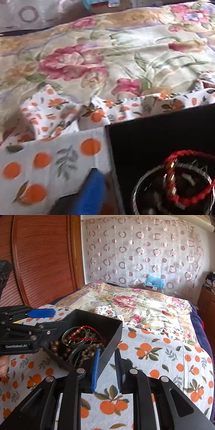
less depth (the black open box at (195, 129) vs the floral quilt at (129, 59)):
The black open box
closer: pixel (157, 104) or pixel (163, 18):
Pixel (157, 104)
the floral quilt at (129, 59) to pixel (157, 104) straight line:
0.331 m
